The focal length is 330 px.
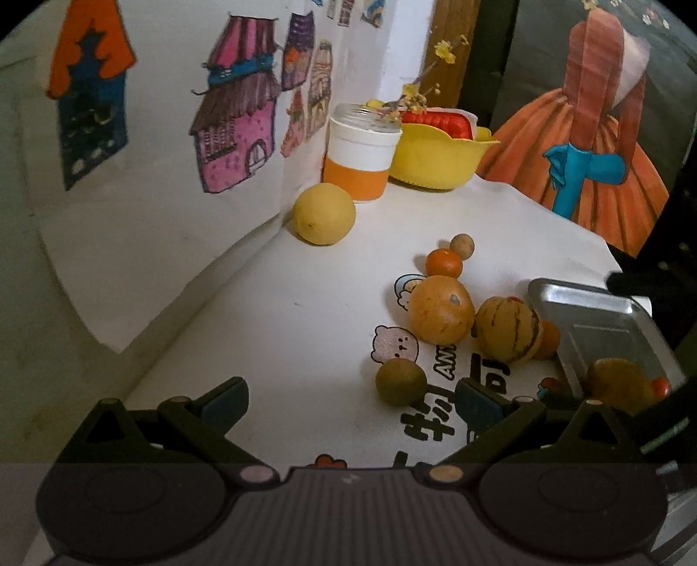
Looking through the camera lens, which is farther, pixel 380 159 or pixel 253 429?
pixel 380 159

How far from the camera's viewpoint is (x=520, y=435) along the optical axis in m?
0.070

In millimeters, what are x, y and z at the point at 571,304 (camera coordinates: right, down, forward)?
(241, 4, 294)

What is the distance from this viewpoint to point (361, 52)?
345 mm

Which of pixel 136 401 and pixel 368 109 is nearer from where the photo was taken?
pixel 136 401

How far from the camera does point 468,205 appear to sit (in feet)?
1.448

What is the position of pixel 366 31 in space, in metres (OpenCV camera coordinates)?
(0.020, -0.368, 0.325)

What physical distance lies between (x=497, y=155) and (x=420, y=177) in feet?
1.518

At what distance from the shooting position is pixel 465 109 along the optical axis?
67.3cm

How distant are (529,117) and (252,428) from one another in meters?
0.862

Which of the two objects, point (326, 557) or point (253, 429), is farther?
point (253, 429)

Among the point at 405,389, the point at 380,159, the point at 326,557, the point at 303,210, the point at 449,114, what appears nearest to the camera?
the point at 326,557

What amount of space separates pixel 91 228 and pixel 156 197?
1.61 inches

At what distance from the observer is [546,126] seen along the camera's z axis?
0.618m

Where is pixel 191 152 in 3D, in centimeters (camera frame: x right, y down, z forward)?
(-8.7, -8.1, 14.7)

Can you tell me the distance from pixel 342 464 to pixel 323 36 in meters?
0.334

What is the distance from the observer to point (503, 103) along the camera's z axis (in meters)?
0.626

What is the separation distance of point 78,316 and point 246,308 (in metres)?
0.123

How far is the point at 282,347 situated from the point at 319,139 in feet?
0.785

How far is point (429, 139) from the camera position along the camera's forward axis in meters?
0.361

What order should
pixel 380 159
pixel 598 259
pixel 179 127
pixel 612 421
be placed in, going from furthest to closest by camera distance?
pixel 598 259
pixel 380 159
pixel 179 127
pixel 612 421

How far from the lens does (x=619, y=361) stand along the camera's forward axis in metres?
0.178

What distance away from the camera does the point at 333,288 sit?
0.254 meters
